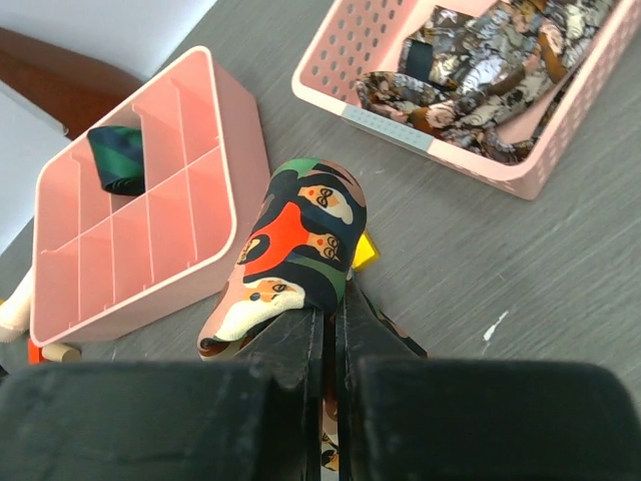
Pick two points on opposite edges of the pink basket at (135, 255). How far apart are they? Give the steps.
True span ≈ 32.8 cm
Edges: (32, 307), (260, 125)
Span in the image = √((260 − 32)² + (307 − 125)²) = 292 px
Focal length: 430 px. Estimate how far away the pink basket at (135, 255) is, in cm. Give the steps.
Depth = focal length × true span ÷ span in the image = 430 × 32.8 ÷ 292 = 48.3 cm
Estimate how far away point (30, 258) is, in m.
0.68
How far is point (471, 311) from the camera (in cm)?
32.8
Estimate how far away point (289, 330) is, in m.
0.10
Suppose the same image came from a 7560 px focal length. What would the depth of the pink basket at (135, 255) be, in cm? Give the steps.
Depth = focal length × true span ÷ span in the image = 7560 × 32.8 ÷ 292 = 849.2 cm
